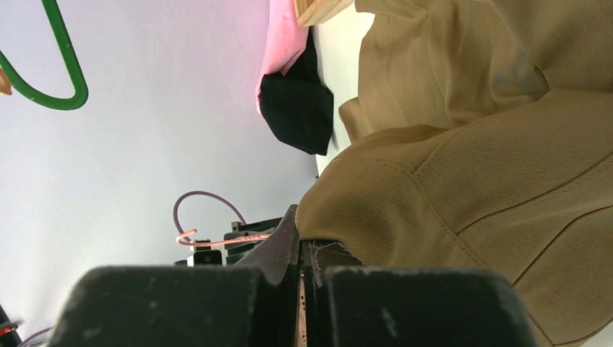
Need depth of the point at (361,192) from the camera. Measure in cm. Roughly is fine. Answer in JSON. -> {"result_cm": 15}
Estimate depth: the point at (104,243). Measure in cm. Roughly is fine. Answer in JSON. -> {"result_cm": 85}
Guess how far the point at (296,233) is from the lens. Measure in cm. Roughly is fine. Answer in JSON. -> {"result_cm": 10}
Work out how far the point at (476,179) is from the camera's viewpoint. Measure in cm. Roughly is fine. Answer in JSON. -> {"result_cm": 17}
